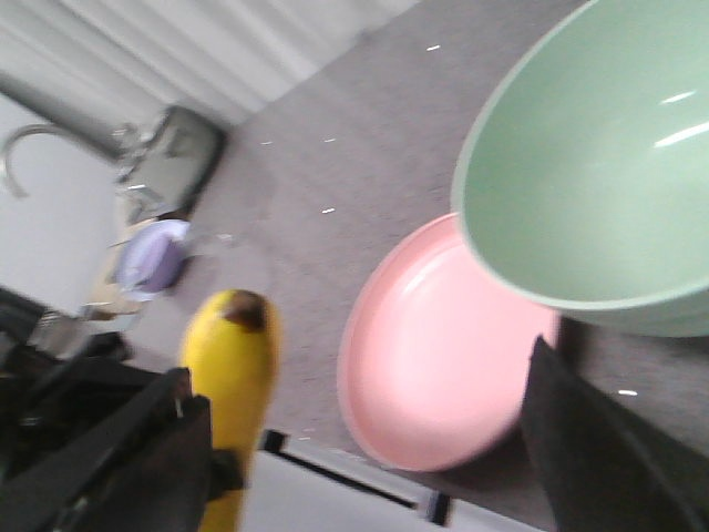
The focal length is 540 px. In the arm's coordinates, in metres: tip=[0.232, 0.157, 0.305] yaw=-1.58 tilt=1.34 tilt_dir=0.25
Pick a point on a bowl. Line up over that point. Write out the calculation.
Bowl: pixel (582, 180)
Spot straight below the gripper: below the picture
Error right in the picture ≈ 0.029 m
Error up in the picture ≈ 0.222 m
Picture right, in the arm's axes = (cos(yaw), sin(yaw)) = (cos(-1.58), sin(-1.58)) = (-0.009, -1.000)
Picture up, in the arm's axes = (-sin(yaw), cos(yaw)) = (1.000, -0.009)
Move = error right × picture right + error up × picture up = 0.029 × (-0.009, -1.000) + 0.222 × (1.000, -0.009) = (0.222, -0.031) m
New position = tip + move = (0.232, 0.157) + (0.222, -0.031) = (0.454, 0.126) m
Length of the move = √(0.222² + (-0.031)²) = 0.224 m
Lined up before moving (within 0.02 m)? 0.224 ≥ 0.02, so no
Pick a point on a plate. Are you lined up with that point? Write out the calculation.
Plate: pixel (439, 338)
Spot straight below the gripper: below the picture
Error right in the picture ≈ -0.115 m
Error up in the picture ≈ 0.199 m
Picture right, in the arm's axes = (cos(yaw), sin(yaw)) = (cos(-1.58), sin(-1.58)) = (-0.009, -1.000)
Picture up, in the arm's axes = (-sin(yaw), cos(yaw)) = (1.000, -0.009)
Move = error right × picture right + error up × picture up = -0.115 × (-0.009, -1.000) + 0.199 × (1.000, -0.009) = (0.200, 0.113) m
New position = tip + move = (0.232, 0.157) + (0.200, 0.113) = (0.432, 0.270) m
Length of the move = √(0.200² + 0.113²) = 0.230 m
Lined up (within 0.02 m)? 0.230 ≥ 0.02, so no
